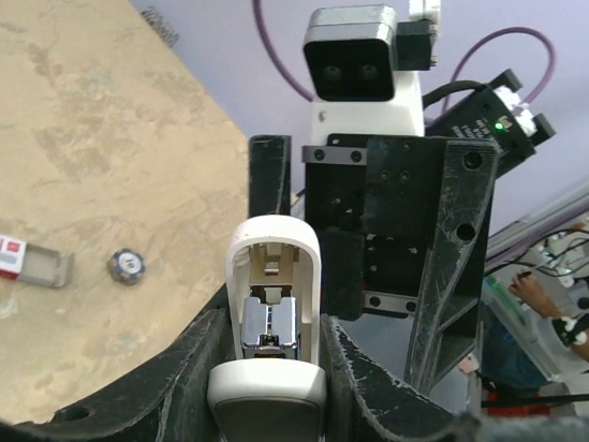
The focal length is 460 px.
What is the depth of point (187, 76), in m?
0.847
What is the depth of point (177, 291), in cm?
58.3
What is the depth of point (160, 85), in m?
0.777
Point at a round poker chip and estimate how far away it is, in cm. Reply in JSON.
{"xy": [127, 264], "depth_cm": 53.0}
